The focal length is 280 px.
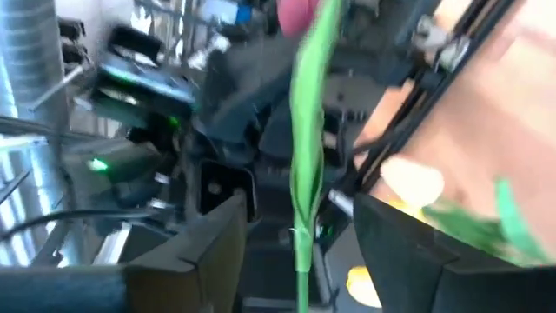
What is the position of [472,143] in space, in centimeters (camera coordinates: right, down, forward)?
(36.9, -2.1, 52.5)

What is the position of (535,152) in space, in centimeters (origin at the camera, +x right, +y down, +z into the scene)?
(39.0, -0.2, 41.9)

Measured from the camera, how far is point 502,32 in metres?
0.507

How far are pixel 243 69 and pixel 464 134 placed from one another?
550mm

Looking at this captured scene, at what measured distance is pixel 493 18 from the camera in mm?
512

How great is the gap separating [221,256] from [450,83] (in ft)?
2.203

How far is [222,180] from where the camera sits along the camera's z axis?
6.91 inches

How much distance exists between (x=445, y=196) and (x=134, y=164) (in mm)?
577

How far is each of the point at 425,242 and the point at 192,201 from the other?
13.1cm

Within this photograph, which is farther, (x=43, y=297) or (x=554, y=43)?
(x=554, y=43)

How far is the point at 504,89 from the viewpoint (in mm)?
484

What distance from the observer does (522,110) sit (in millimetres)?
449

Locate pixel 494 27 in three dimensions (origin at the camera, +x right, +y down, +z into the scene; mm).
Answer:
(411, -238, 524)

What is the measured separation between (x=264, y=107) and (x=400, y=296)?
0.375 feet

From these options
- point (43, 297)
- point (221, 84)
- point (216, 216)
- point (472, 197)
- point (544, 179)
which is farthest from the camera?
point (472, 197)

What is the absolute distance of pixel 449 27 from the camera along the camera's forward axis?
60.7 centimetres

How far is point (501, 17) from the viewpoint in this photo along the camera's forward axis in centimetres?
51.2

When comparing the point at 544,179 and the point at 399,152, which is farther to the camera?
the point at 399,152

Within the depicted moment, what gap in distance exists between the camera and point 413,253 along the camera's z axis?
2.82 inches

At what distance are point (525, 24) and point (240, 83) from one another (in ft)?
1.872

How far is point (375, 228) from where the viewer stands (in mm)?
92

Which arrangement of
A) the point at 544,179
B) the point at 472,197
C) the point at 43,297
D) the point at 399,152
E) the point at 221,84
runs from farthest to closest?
the point at 399,152 > the point at 472,197 > the point at 544,179 > the point at 221,84 > the point at 43,297
